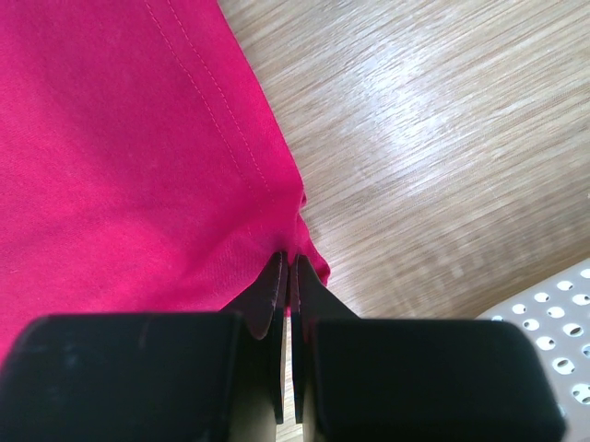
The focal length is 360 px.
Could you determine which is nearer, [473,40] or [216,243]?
[473,40]

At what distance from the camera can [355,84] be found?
0.135m

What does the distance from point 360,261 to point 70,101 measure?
0.135 m

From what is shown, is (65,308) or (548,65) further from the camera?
(65,308)

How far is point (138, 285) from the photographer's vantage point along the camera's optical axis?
0.550ft

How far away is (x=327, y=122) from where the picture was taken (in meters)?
0.140

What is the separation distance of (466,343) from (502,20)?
5.51 inches

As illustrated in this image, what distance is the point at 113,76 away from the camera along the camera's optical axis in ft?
0.418

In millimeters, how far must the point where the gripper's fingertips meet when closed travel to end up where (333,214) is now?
29

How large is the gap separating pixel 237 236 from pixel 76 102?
0.078 meters

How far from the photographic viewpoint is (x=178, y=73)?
129 mm

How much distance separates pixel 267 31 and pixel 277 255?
81 millimetres

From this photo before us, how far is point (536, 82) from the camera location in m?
0.139

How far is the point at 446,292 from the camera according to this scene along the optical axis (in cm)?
18.1

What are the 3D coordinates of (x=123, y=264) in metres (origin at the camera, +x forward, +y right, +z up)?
(0.162, -0.078, -0.020)

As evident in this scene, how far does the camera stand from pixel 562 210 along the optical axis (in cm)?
16.5

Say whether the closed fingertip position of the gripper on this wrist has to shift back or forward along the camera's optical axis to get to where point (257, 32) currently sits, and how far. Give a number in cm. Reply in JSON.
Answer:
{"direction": "back", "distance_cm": 2.4}

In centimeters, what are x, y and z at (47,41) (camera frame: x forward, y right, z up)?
(12.1, -8.4, 6.1)

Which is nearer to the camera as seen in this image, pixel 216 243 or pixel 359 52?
pixel 359 52

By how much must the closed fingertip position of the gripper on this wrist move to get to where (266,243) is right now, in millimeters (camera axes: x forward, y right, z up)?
(5, -10, 8)

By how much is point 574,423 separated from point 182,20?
18.2cm

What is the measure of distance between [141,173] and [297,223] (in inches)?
2.61

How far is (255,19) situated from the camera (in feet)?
0.405

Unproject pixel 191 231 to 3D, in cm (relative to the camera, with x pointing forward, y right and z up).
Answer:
(15.6, -4.5, -0.5)

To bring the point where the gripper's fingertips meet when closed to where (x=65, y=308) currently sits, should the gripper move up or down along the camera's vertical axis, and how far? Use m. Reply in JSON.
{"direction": "down", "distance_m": 0.024}
